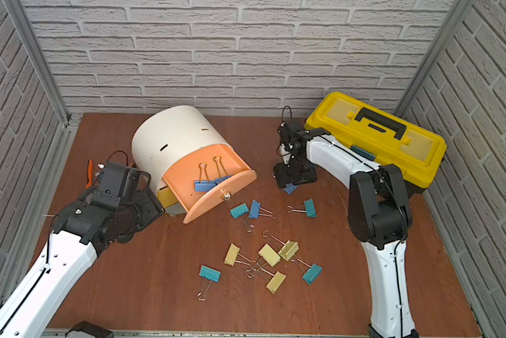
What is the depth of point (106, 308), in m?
0.833
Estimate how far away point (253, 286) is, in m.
0.870
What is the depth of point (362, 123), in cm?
98.2
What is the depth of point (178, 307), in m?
0.833
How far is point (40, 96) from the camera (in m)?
1.111
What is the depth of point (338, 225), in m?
0.973
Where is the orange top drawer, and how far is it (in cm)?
(181, 180), 84.3 cm
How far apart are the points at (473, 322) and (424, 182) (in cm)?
34.0
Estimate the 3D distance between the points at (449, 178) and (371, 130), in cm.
27.5
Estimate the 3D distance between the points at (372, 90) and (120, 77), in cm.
84.9
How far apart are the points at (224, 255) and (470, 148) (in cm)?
70.3
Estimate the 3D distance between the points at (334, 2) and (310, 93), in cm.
32.2
